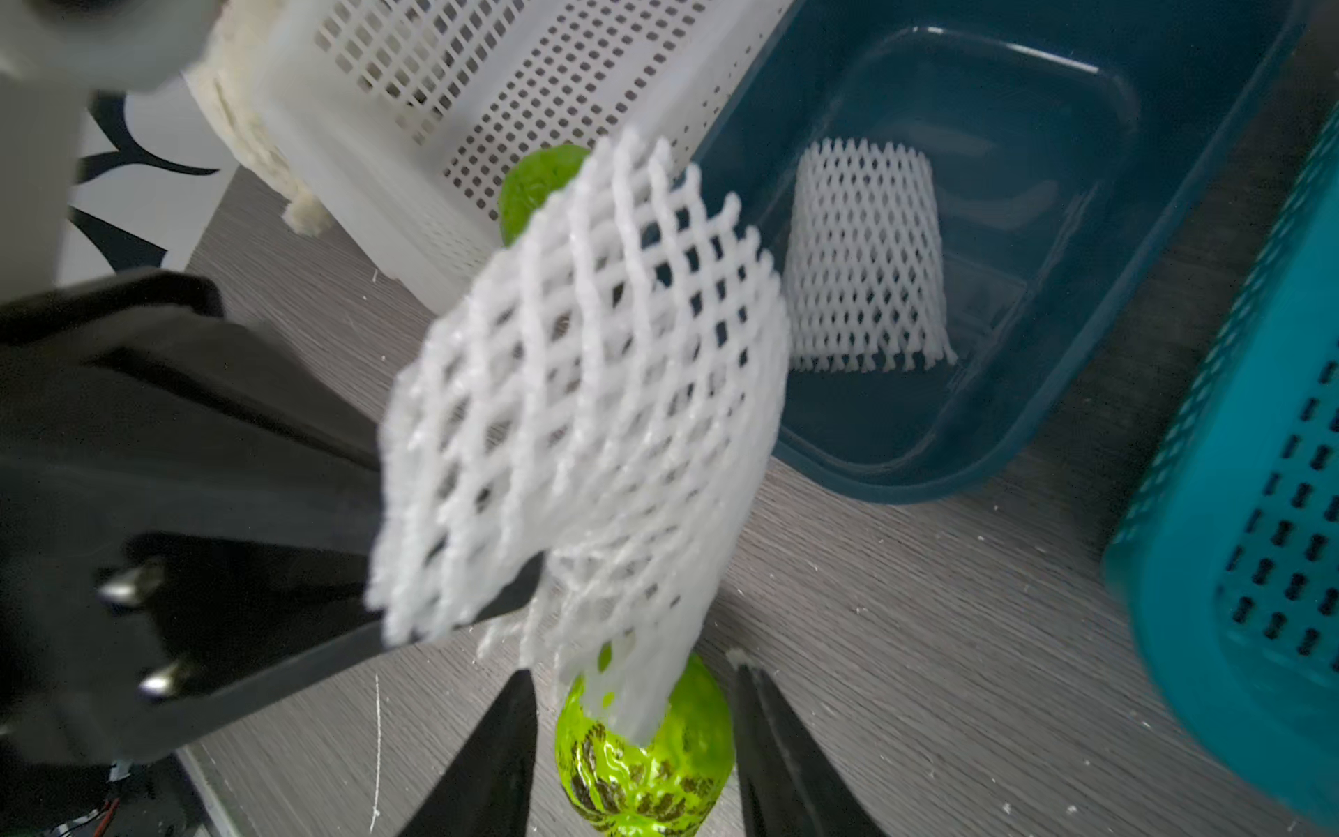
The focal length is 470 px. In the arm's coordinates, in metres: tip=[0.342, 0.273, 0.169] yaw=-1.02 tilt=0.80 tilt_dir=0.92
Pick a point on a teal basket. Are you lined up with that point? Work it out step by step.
Teal basket: at (1183, 559)
Where the gripper would land, going straight down: (755, 615)
Gap right in the picture ≈ 0.109 m
Gap up in the picture ≈ 0.025 m
Picture right, in the arm's axes = (cos(yaw), sin(yaw)) = (cos(-1.02), sin(-1.02)) = (0.523, -0.852)
Picture up, in the arm's axes = (-sin(yaw), cos(yaw)) = (0.852, 0.523)
Move = gap right * picture right + gap up * picture up = 0.109 * (0.523, -0.852) + 0.025 * (0.852, 0.523) = (0.078, -0.080) m
Goal = tip + move = (0.342, 0.273) + (0.078, -0.080) = (0.420, 0.193) m
Distance to move = sqrt(0.078^2 + (-0.080)^2) = 0.112 m
Lined up (within 0.02 m)? 0.112 >= 0.02, so no
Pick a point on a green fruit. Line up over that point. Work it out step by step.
Green fruit: at (644, 792)
Where the gripper would land, going straight down: (755, 615)
Gap right in the picture ≈ -0.032 m
Gap up in the picture ≈ -0.051 m
Picture right, in the arm's axes = (cos(yaw), sin(yaw)) = (cos(-1.02), sin(-1.02)) = (0.523, -0.852)
Picture up, in the arm's axes = (-sin(yaw), cos(yaw)) = (0.852, 0.523)
Move = gap right * picture right + gap up * picture up = -0.032 * (0.523, -0.852) + (-0.051) * (0.852, 0.523) = (-0.060, 0.001) m
Goal = tip + move = (0.342, 0.273) + (-0.060, 0.001) = (0.282, 0.274) m
Distance to move = sqrt((-0.060)^2 + 0.001^2) = 0.060 m
Lined up to begin with (within 0.02 m)? 0.060 >= 0.02, so no
